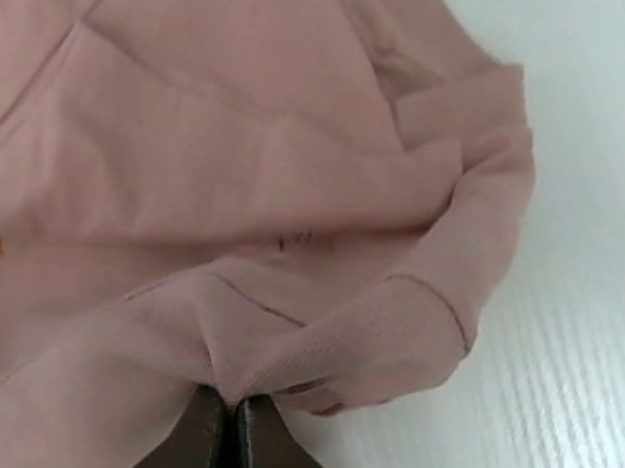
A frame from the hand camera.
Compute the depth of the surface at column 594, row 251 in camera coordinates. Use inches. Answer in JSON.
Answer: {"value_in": 11.0}
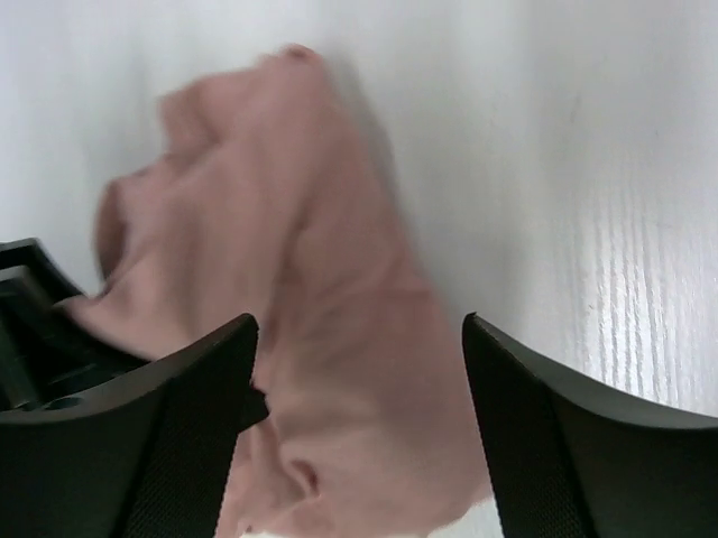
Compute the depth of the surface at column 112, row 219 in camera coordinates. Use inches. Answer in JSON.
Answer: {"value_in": 8.5}
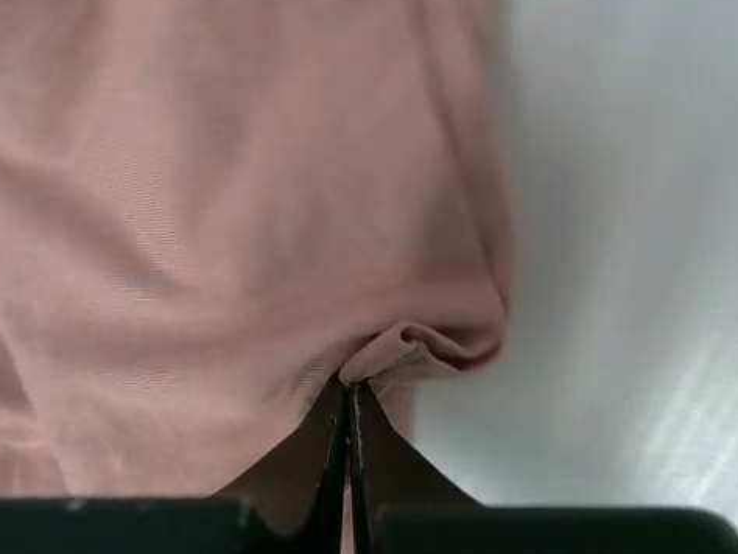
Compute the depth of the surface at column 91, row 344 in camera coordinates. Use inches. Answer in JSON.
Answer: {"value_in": 6.9}
